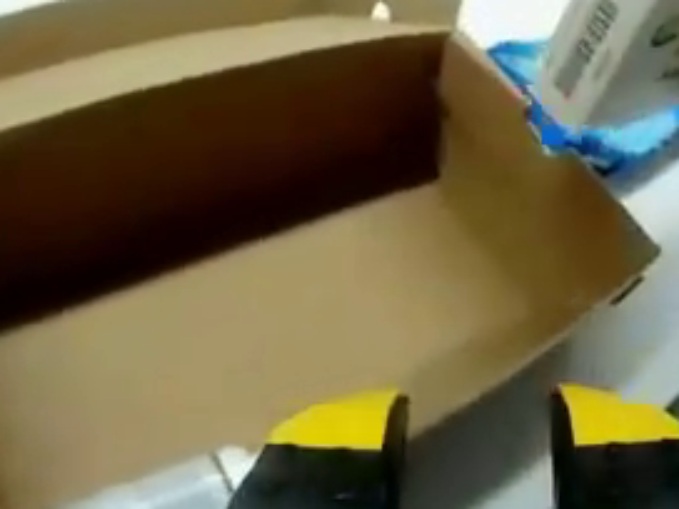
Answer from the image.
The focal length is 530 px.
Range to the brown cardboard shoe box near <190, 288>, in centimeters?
Estimated at 24.8 cm.
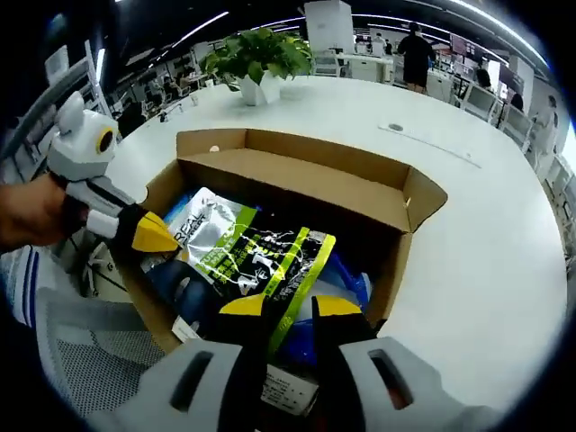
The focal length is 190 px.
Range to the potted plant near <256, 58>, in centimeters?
Estimated at 42.6 cm.
